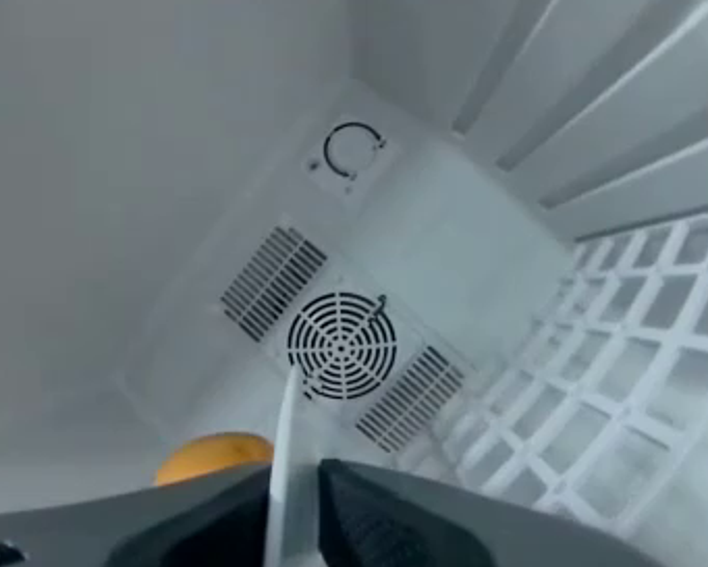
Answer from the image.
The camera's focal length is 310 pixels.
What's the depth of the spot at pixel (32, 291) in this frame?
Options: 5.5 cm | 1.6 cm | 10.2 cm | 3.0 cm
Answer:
10.2 cm
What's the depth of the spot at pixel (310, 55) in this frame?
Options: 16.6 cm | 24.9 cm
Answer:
16.6 cm
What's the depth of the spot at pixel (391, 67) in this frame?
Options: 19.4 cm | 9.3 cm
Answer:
19.4 cm
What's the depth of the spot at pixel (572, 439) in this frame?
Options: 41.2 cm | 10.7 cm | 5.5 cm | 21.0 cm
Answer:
10.7 cm
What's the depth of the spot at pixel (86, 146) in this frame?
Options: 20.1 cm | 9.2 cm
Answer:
9.2 cm
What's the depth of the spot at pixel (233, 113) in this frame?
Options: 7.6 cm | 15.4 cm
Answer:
15.4 cm
